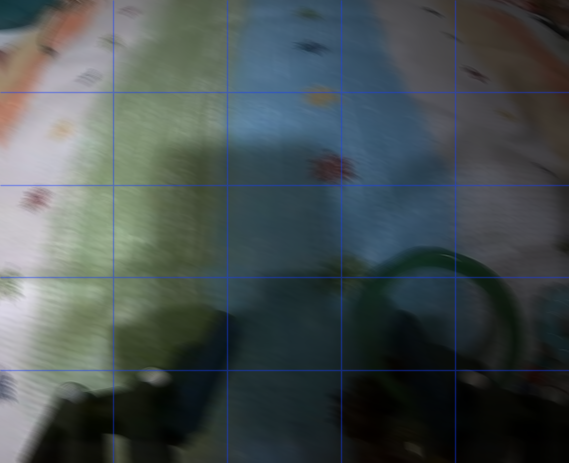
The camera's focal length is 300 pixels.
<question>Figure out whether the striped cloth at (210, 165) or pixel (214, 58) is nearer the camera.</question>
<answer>the striped cloth at (210, 165)</answer>
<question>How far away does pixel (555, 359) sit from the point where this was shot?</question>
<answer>about 4 inches</answer>
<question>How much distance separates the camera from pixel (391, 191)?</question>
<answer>about 6 inches</answer>
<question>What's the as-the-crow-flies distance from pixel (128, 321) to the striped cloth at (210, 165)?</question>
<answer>about 3 inches</answer>
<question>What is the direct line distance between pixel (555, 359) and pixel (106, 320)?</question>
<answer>about 9 inches</answer>
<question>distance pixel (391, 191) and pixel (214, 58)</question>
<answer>about 6 inches</answer>
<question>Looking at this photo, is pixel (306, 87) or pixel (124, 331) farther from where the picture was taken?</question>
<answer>pixel (306, 87)</answer>
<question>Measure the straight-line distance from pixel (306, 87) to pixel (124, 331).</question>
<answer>about 7 inches</answer>
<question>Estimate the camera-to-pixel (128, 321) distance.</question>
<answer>about 5 inches</answer>
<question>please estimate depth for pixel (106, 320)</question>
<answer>about 5 inches</answer>
